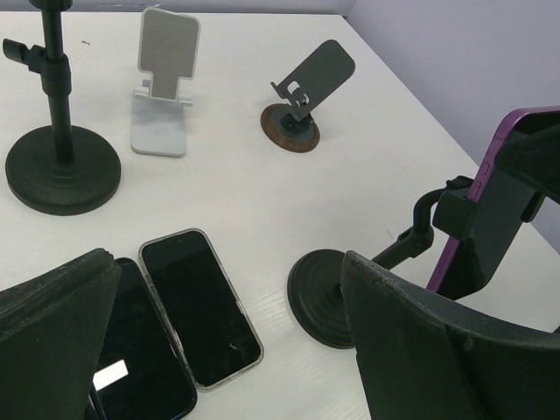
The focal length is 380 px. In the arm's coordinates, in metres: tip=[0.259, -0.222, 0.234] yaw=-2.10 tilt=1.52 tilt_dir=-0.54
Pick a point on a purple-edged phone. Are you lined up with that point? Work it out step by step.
Purple-edged phone: pixel (502, 197)
Going straight down, the gripper lands at: (154, 378)
Error right in the image ≈ 0.177 m
Error up in the image ≈ 0.074 m
Image right, in the arm's axes = (cos(yaw), sin(yaw)) = (cos(-2.10), sin(-2.10)) = (-0.505, -0.863)
Image up, in the arm's axes = (-sin(yaw), cos(yaw)) = (0.863, -0.505)
Move = error right × image right + error up × image up = 0.177 × (-0.505, -0.863) + 0.074 × (0.863, -0.505) = (-0.026, -0.190) m
Goal = tip + move = (0.259, -0.222) + (-0.026, -0.190) = (0.233, -0.412) m
Length of the move = √((-0.026)² + (-0.190)²) = 0.192 m
Lined up (within 0.02 m)? 0.192 ≥ 0.02, so no
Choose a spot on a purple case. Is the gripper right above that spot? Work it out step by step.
Purple case: pixel (518, 114)
Going straight down, the gripper lands at: (154, 378)
Error right in the image ≈ 0.147 m
Error up in the image ≈ 0.091 m
Image right, in the arm's axes = (cos(yaw), sin(yaw)) = (cos(-2.10), sin(-2.10)) = (-0.505, -0.863)
Image up, in the arm's axes = (-sin(yaw), cos(yaw)) = (0.863, -0.505)
Move = error right × image right + error up × image up = 0.147 × (-0.505, -0.863) + 0.091 × (0.863, -0.505) = (0.004, -0.173) m
Goal = tip + move = (0.259, -0.222) + (0.004, -0.173) = (0.263, -0.395) m
Length of the move = √(0.004² + (-0.173)²) = 0.173 m
Lined up (within 0.02 m)? 0.173 ≥ 0.02, so no
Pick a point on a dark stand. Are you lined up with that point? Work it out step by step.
Dark stand: pixel (314, 289)
Going straight down, the gripper lands at: (154, 378)
Error right in the image ≈ 0.157 m
Error up in the image ≈ 0.104 m
Image right, in the arm's axes = (cos(yaw), sin(yaw)) = (cos(-2.10), sin(-2.10)) = (-0.505, -0.863)
Image up, in the arm's axes = (-sin(yaw), cos(yaw)) = (0.863, -0.505)
Move = error right × image right + error up × image up = 0.157 × (-0.505, -0.863) + 0.104 × (0.863, -0.505) = (0.010, -0.188) m
Goal = tip + move = (0.259, -0.222) + (0.010, -0.188) = (0.269, -0.410) m
Length of the move = √(0.010² + (-0.188)²) = 0.188 m
Lined up (within 0.02 m)? 0.188 ≥ 0.02, so no
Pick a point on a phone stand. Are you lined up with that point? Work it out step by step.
Phone stand: pixel (325, 70)
Going straight down, the gripper lands at: (154, 378)
Error right in the image ≈ 0.152 m
Error up in the image ≈ 0.361 m
Image right, in the arm's axes = (cos(yaw), sin(yaw)) = (cos(-2.10), sin(-2.10)) = (-0.505, -0.863)
Image up, in the arm's axes = (-sin(yaw), cos(yaw)) = (0.863, -0.505)
Move = error right × image right + error up × image up = 0.152 × (-0.505, -0.863) + 0.361 × (0.863, -0.505) = (0.235, -0.313) m
Goal = tip + move = (0.259, -0.222) + (0.235, -0.313) = (0.494, -0.535) m
Length of the move = √(0.235² + (-0.313)²) = 0.391 m
Lined up (within 0.02 m)? 0.391 ≥ 0.02, so no
